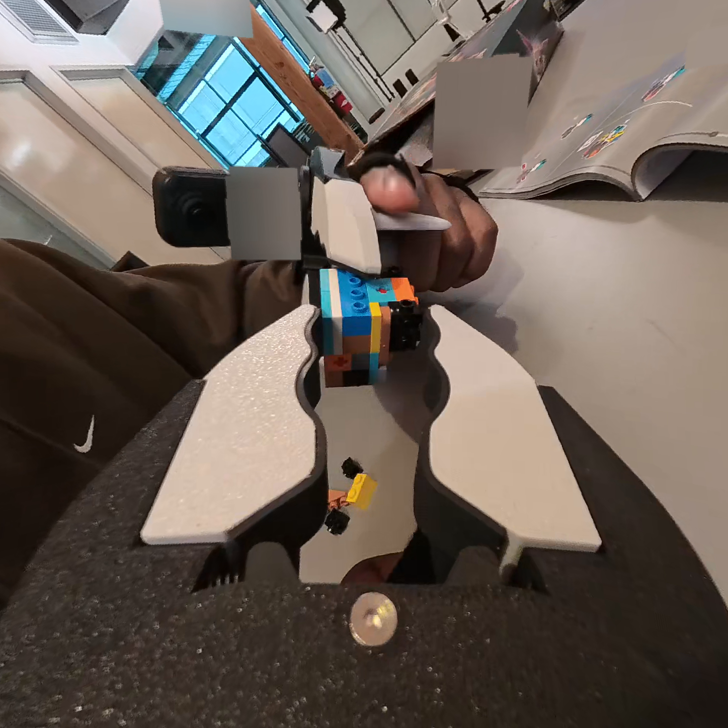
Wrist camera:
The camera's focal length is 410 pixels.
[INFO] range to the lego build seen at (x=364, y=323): 0.132 meters
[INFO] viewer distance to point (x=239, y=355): 0.102 meters
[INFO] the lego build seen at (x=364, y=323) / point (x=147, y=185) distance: 3.613 meters
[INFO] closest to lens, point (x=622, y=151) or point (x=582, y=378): point (x=582, y=378)
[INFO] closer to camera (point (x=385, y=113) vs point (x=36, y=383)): point (x=36, y=383)
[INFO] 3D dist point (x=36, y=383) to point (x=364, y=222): 0.269 meters
